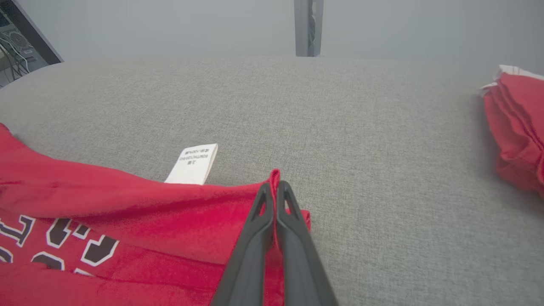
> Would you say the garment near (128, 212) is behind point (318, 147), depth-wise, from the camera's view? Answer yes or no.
No.
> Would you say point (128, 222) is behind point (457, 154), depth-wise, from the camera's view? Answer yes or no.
No.
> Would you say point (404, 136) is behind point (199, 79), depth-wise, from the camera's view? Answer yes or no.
No.
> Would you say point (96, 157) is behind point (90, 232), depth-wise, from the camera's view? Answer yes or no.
Yes.
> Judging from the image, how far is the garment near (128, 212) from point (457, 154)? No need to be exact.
27 centimetres.
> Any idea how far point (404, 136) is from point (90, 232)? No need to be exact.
28 centimetres.
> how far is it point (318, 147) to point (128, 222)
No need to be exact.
16 centimetres.
